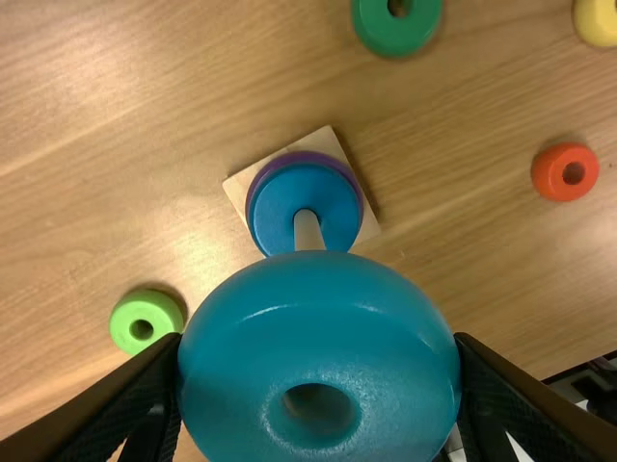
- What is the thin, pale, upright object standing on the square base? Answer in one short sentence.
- It is a peg.
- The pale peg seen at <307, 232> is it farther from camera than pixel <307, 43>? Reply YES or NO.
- NO
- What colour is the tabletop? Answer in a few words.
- Light brown
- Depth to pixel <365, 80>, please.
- Looking through the camera, pixel <365, 80> is about 26.2 cm away.
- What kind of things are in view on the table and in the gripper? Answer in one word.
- Rings
